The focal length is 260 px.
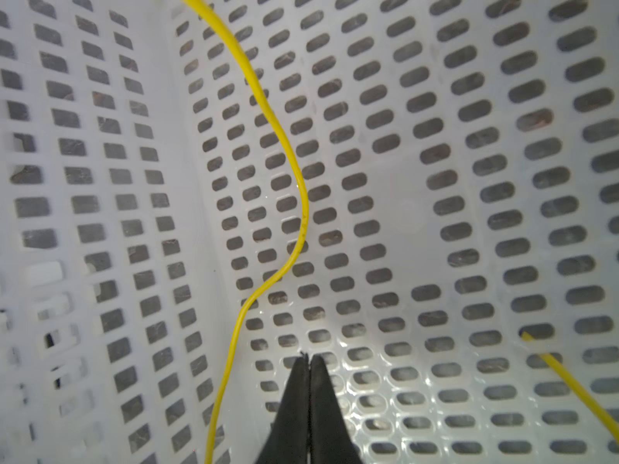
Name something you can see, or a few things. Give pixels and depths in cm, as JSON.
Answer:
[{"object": "white basket", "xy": [406, 209], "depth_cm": 10.2}]

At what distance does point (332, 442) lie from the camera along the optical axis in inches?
2.37

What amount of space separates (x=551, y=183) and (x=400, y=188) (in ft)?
0.156

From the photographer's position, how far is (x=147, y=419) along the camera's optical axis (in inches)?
3.89

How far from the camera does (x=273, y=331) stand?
0.124m

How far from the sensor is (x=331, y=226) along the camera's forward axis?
111 millimetres

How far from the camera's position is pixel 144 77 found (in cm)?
12.1

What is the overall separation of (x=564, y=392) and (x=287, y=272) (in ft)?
0.351

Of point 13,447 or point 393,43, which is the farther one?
point 393,43

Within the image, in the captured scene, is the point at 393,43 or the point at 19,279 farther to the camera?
the point at 393,43

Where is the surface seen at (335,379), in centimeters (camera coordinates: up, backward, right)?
(-6.1, -11.7, 1.1)

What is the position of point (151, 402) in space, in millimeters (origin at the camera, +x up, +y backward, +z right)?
(-61, -101, -60)

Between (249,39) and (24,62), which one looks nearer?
(24,62)

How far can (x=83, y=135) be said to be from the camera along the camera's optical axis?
98 mm

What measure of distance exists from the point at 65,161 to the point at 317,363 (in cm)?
11.1

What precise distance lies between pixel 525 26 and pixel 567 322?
94 millimetres

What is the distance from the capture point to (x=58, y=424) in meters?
0.078

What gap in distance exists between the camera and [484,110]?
0.091 m
